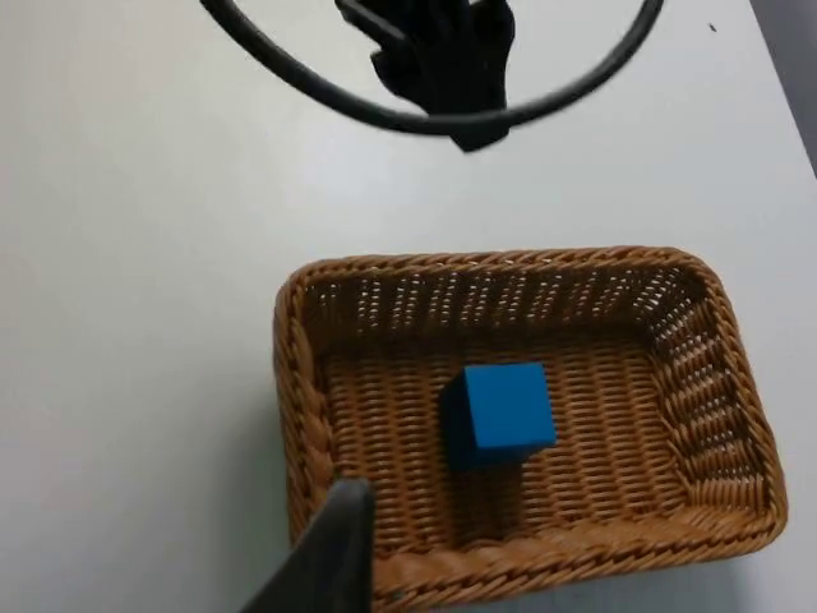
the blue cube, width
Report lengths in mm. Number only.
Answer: 71
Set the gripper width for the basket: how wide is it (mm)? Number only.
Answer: 199
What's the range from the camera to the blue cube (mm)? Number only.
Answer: 446
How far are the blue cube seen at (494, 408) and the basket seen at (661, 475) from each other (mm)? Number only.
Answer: 153
